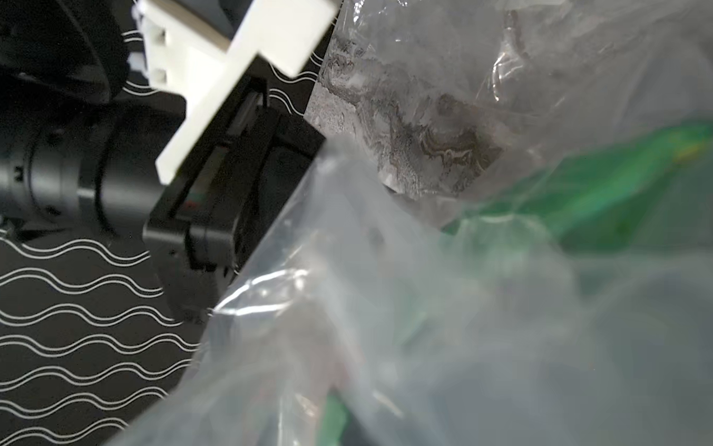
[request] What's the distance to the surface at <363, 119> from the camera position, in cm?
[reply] 34
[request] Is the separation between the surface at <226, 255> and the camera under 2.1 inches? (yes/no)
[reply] No.
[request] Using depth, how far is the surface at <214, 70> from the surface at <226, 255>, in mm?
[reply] 58
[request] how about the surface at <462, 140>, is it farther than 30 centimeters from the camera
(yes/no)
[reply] No.
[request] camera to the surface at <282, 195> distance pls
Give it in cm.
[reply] 15
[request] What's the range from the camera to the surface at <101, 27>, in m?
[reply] 0.15
